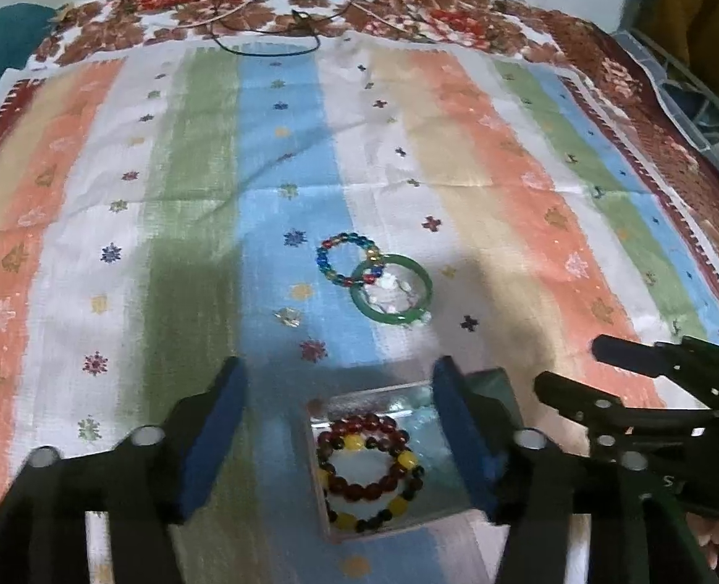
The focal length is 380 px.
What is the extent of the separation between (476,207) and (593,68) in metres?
0.82

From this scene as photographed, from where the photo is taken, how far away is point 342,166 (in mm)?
416

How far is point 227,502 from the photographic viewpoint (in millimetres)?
225

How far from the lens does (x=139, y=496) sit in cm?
5.8

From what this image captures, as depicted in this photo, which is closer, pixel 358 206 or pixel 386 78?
pixel 358 206

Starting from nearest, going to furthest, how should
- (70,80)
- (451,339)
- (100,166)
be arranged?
(451,339), (100,166), (70,80)

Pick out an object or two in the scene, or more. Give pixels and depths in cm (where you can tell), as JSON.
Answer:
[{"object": "cloth", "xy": [487, 208], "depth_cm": 42.2}, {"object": "green bangle", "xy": [391, 292]}]

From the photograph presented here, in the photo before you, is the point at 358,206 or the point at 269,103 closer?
the point at 358,206

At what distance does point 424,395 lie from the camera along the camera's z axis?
0.869 feet

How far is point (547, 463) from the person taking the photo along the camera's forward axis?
2.81 inches

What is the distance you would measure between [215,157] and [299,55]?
294 millimetres

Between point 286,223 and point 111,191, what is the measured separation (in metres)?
0.21

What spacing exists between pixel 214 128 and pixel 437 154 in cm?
28.8

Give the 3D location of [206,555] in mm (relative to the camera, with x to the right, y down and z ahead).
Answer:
(-101, 185, 200)

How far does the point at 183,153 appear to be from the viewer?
396mm

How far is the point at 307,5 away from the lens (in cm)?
64.5

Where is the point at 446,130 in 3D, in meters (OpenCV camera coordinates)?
(0.126, -0.227, 0.494)

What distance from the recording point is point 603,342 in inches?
8.12
